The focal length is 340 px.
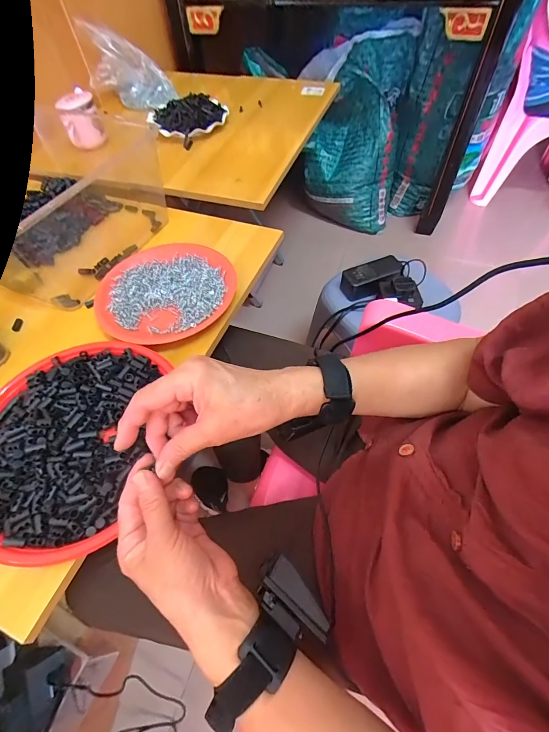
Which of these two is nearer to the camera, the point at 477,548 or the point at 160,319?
the point at 477,548

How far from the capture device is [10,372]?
466mm

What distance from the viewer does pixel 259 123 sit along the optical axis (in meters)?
1.030

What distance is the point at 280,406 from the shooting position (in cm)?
26.7

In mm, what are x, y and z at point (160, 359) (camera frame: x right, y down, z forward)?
(-137, -8, 409)

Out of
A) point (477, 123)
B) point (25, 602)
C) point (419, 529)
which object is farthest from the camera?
point (477, 123)

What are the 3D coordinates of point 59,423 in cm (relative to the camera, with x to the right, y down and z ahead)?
(-23.2, 6.2, 36.7)

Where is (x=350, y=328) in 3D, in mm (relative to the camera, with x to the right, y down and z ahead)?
(164, -80, 733)

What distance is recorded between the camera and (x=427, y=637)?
0.192 metres

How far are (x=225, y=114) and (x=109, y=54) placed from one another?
333 millimetres

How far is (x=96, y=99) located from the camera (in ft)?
2.937

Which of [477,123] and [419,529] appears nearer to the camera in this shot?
[419,529]

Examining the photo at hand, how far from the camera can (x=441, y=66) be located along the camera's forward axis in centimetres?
102.1

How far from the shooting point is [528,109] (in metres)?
1.146

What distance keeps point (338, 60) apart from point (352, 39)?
0.214 feet

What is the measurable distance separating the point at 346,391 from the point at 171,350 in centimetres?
25.8

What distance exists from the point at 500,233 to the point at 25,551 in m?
1.754

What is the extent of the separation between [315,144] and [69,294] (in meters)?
1.069

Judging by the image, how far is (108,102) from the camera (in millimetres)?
887

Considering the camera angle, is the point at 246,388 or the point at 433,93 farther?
the point at 433,93

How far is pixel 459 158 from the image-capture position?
120.0 cm

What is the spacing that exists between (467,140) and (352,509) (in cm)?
136.4

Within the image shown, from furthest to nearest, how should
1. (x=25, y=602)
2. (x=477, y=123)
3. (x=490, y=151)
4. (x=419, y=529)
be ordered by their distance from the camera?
(x=490, y=151), (x=477, y=123), (x=25, y=602), (x=419, y=529)
